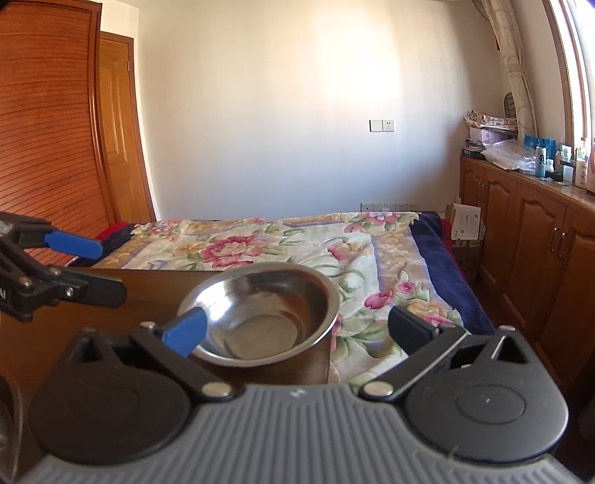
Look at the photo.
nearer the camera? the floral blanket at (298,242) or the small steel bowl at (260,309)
The small steel bowl.

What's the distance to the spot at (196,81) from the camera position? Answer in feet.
Approx. 5.8 feet.

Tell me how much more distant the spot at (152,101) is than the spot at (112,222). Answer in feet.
Approx. 2.2 feet.

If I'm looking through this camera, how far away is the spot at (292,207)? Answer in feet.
Approx. 6.7 feet.

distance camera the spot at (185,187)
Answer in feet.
Approx. 7.0 feet.

